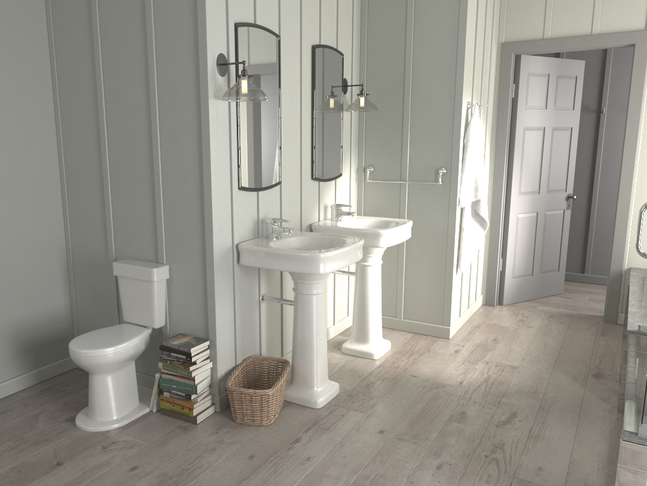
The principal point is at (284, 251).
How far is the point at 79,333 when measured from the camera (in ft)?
11.7

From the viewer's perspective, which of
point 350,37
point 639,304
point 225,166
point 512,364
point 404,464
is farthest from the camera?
point 350,37

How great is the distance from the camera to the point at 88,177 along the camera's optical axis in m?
3.26

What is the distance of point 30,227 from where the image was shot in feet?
10.7

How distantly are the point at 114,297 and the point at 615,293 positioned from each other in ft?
12.3

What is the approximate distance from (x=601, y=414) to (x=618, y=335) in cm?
146

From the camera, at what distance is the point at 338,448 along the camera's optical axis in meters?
2.66

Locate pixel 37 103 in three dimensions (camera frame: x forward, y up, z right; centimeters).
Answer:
(322, 85, -142)

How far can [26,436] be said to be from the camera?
2788 mm

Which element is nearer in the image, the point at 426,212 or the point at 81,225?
the point at 81,225

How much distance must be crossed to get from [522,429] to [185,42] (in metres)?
2.55

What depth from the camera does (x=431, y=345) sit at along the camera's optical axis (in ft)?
13.0

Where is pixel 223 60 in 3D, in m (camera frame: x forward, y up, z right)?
(2.77, 0.95, -0.30)

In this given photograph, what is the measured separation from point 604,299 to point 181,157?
421cm

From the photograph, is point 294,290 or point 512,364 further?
point 512,364

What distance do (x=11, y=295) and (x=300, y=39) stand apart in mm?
2265

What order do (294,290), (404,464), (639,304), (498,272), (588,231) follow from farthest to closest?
(588,231) → (498,272) → (639,304) → (294,290) → (404,464)

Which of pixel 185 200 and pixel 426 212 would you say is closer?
pixel 185 200

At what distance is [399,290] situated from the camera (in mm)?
4241

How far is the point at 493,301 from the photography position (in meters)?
4.88

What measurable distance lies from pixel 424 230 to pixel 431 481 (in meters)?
2.06

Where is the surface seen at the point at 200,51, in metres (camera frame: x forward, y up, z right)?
(2.67, 0.96, -0.40)

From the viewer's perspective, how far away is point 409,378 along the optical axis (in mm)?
3441
